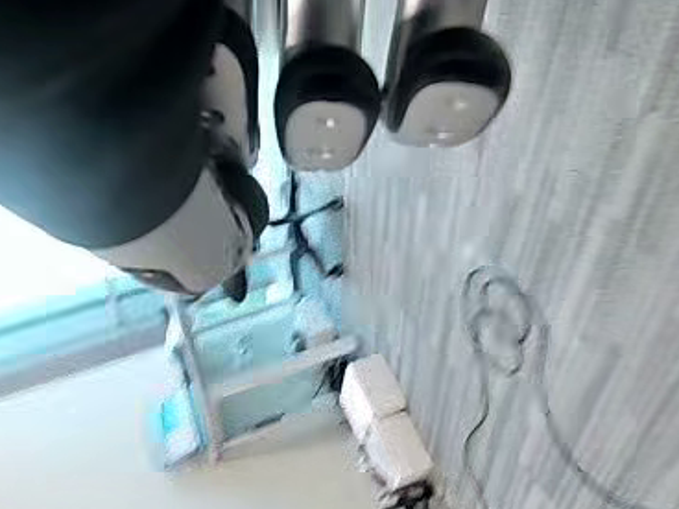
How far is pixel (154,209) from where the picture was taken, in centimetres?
Around 9 cm.

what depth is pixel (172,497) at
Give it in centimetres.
Around 243 cm.

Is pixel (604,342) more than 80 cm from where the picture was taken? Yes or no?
Yes.

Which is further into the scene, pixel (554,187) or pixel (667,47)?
Pixel (554,187).

